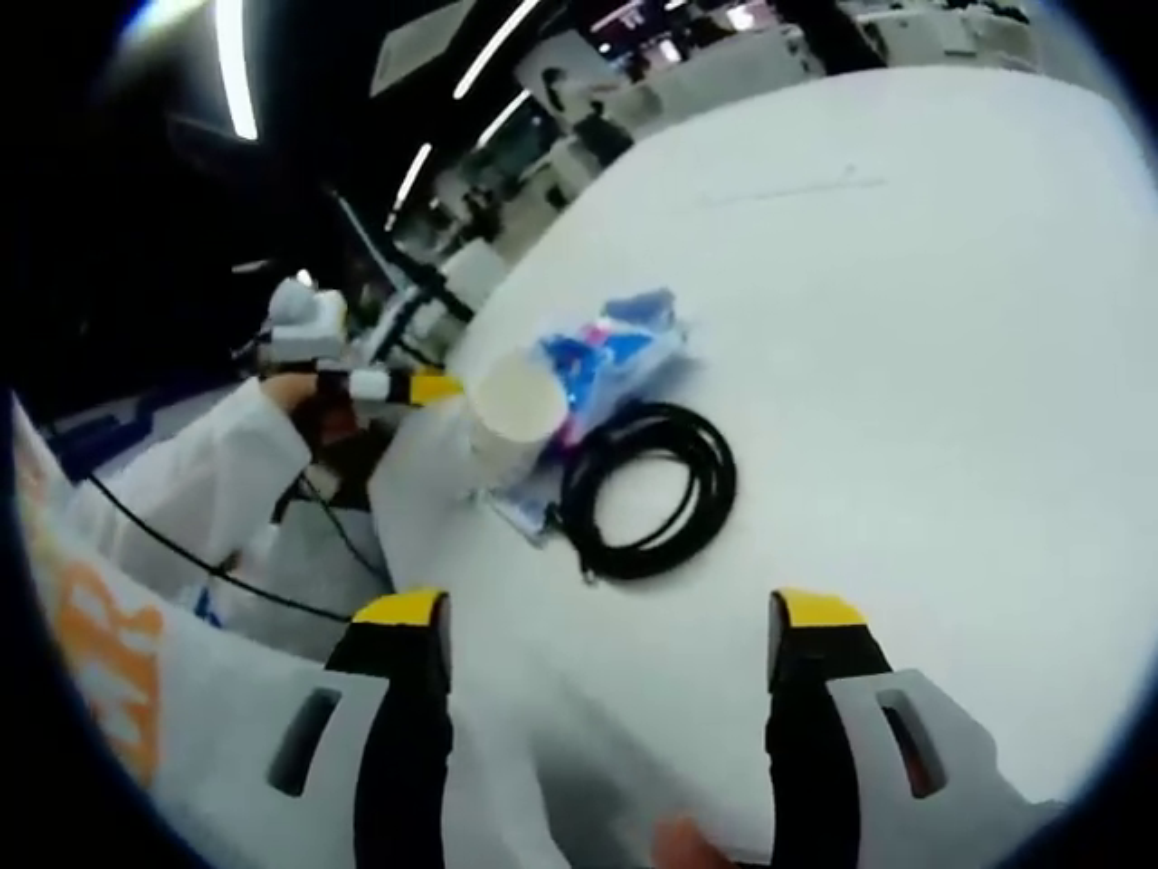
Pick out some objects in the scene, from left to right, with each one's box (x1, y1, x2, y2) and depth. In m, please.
- white paper cup: [465, 353, 568, 489], 0.242 m
- blue plastic package: [539, 290, 686, 451], 0.240 m
- coiled black cable: [552, 404, 736, 581], 0.224 m

